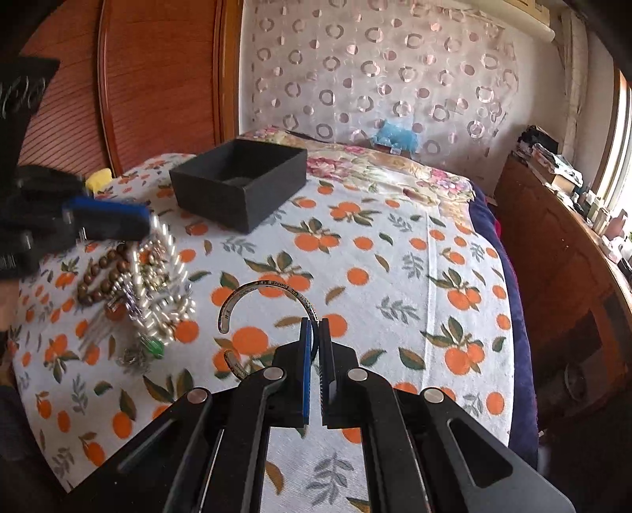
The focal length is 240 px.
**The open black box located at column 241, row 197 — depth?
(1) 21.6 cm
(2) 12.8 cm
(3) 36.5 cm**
(1) 21.6 cm

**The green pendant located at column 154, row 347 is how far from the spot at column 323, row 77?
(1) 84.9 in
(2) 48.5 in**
(1) 84.9 in

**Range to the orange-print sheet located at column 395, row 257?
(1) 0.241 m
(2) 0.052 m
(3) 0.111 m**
(1) 0.241 m

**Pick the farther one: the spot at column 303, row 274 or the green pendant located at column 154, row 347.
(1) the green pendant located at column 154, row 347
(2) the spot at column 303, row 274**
(2) the spot at column 303, row 274

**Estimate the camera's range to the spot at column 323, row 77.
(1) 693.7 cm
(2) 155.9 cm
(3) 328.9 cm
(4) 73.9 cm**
(2) 155.9 cm

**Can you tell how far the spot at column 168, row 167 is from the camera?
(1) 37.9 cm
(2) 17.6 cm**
(1) 37.9 cm

